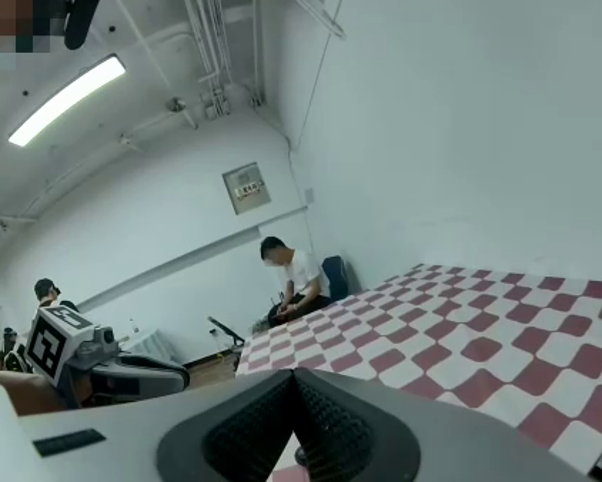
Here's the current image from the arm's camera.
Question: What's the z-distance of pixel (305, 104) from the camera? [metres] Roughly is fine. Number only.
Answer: 1.7

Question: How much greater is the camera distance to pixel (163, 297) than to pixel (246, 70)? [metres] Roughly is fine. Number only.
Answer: 0.4

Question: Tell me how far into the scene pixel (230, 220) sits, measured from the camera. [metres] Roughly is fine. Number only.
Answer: 2.6

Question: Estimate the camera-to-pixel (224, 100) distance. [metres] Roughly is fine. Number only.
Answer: 2.4

